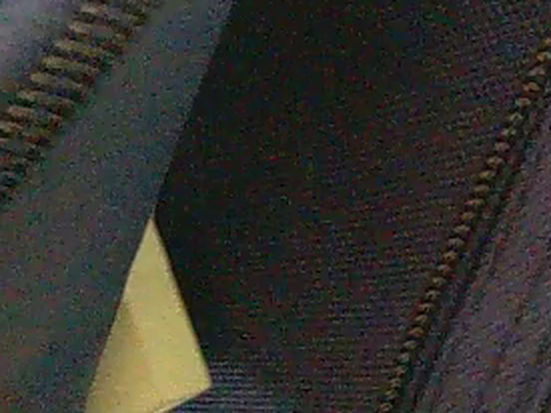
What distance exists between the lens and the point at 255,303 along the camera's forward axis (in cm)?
10.2

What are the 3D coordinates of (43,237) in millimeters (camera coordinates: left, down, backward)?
(23, 3, -84)

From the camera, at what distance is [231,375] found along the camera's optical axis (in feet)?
0.340

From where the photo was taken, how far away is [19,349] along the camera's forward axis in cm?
9.1

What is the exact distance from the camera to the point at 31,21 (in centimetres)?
6.8

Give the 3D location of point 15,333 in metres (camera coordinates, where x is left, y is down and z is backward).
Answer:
(0.028, 0.014, -0.090)

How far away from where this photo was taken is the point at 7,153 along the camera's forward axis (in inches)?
2.91

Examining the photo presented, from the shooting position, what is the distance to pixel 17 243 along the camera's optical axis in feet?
0.271

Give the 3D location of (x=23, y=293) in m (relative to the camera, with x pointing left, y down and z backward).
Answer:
(0.026, 0.009, -0.087)

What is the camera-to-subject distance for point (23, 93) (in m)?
0.071

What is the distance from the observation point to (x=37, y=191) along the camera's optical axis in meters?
0.079

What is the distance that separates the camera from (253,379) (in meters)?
0.102
